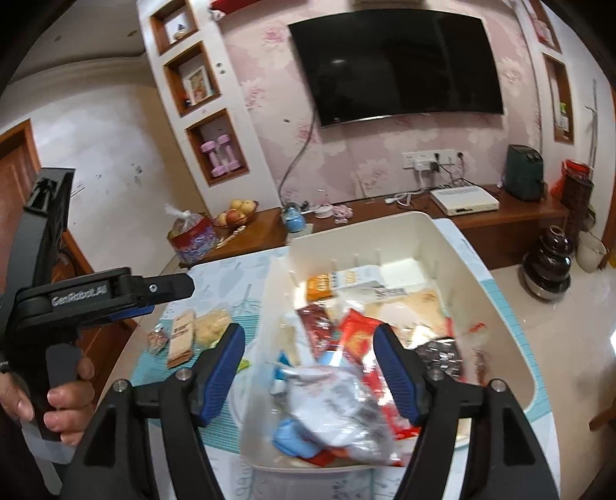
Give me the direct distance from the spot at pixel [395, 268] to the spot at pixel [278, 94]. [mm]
1136 millimetres
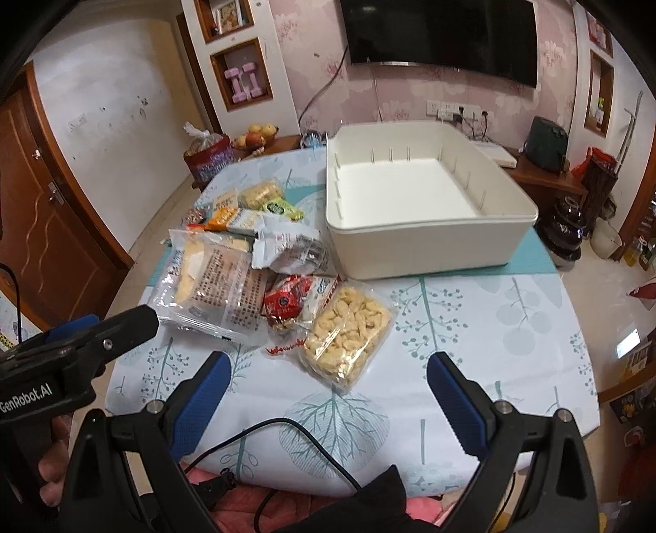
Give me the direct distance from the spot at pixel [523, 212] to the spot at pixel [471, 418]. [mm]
271 millimetres
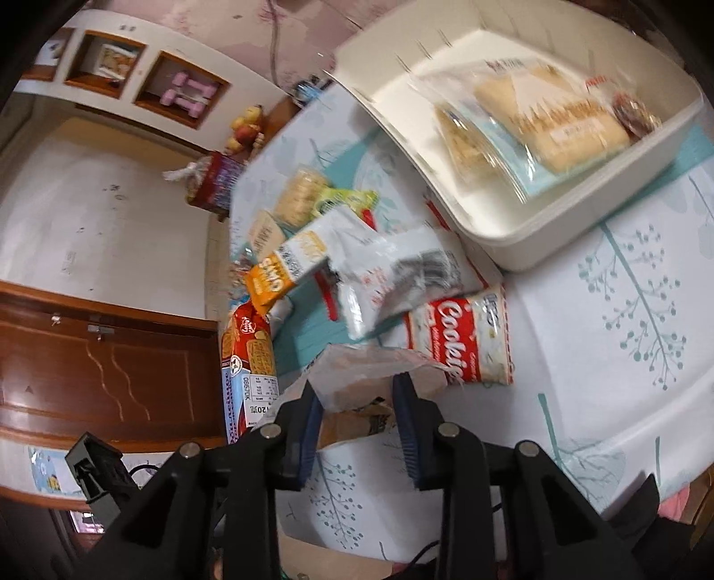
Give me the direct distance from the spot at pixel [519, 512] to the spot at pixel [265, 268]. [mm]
267 millimetres
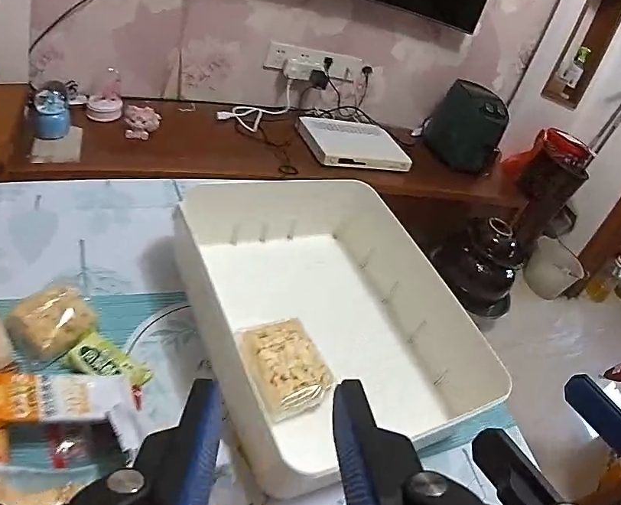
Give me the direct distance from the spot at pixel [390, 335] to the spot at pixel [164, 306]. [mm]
252 millimetres
